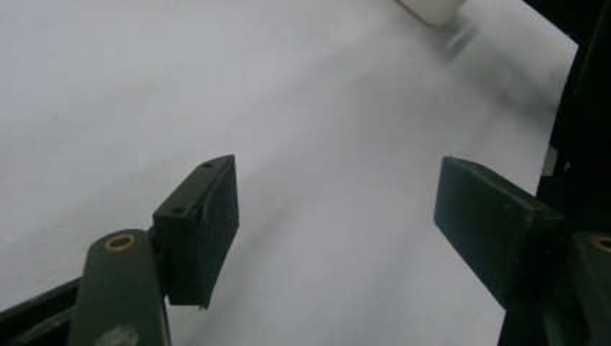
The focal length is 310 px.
So which is further, the spot at pixel <137, 38> or the spot at pixel <389, 85>?
1. the spot at pixel <389, 85> 2. the spot at pixel <137, 38>

1. the spot at pixel <389, 85>

So which is further, the spot at pixel <222, 178> or the spot at pixel <62, 231>?
1. the spot at pixel <222, 178> 2. the spot at pixel <62, 231>

2. the spot at pixel <62, 231>

So which is further, the spot at pixel <458, 48> or the spot at pixel <58, 186>?
1. the spot at pixel <58, 186> 2. the spot at pixel <458, 48>

2. the spot at pixel <458, 48>

Please report the distance between the lens and the spot at pixel <398, 142>.
1. 5 inches 2. 9 inches

2. 9 inches

Work out how far the spot at pixel <222, 178> is from the spot at pixel <458, 48>.
1. 18 inches 2. 13 inches

2. 13 inches

dist the spot at pixel <58, 186> to the spot at pixel <137, 38>?
1. 2 inches 2. 4 inches

2. 4 inches

